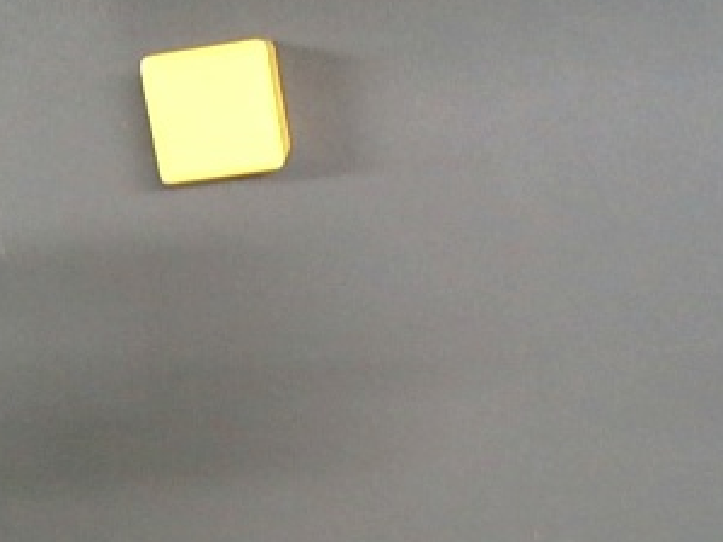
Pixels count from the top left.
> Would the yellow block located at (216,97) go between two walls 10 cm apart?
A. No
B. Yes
B. Yes
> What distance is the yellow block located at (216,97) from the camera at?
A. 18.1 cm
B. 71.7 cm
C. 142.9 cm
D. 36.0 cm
D. 36.0 cm
